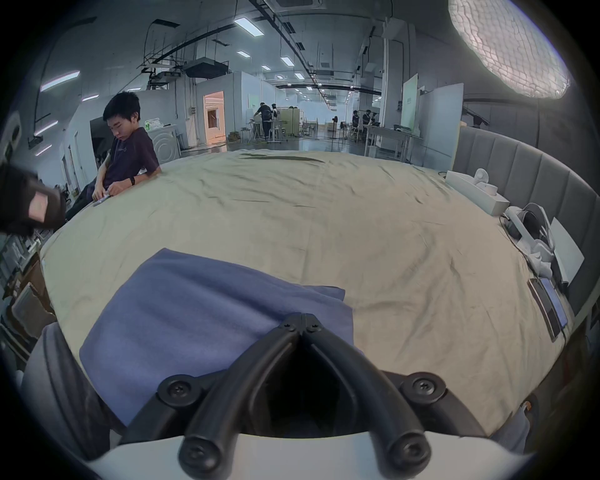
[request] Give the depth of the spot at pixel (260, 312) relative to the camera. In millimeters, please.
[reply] approx. 133 millimeters
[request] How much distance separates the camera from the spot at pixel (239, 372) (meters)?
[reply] approx. 0.052 meters
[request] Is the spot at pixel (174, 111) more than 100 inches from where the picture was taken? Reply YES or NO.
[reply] YES
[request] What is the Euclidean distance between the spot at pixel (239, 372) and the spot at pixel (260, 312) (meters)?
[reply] approx. 0.083 meters
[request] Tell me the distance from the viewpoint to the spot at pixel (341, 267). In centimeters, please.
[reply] approx. 20.9 centimeters
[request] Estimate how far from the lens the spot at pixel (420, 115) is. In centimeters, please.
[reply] approx. 259.7 centimeters
